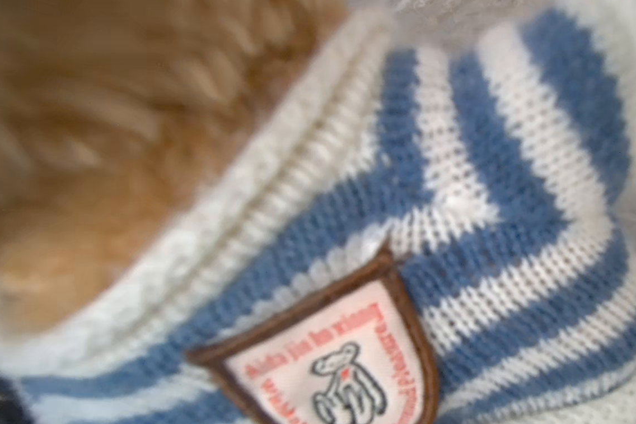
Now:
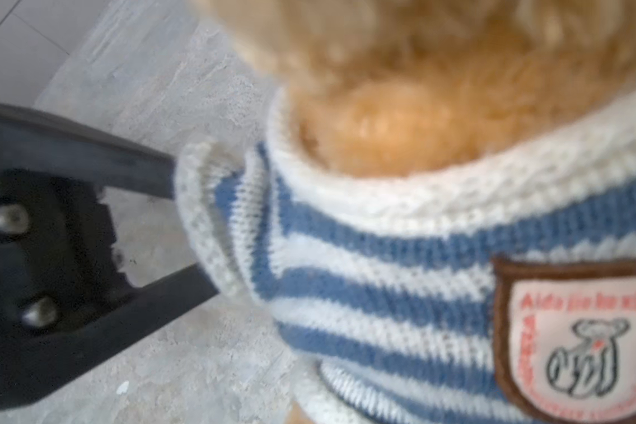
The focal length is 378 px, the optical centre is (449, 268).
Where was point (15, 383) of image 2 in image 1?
moved
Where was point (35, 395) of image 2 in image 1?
moved
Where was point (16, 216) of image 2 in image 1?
out of view
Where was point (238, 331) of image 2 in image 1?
hidden
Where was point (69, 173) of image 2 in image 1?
moved
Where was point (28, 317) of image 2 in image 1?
out of view
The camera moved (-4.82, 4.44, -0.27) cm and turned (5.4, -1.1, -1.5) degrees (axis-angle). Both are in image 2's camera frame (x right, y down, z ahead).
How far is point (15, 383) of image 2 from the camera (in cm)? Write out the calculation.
Match in image 1: it moved, so can't triangulate
Depth ≈ 8.7 cm
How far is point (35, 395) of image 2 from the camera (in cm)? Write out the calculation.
Match in image 1: it moved, so can't triangulate
Depth ≈ 9.0 cm
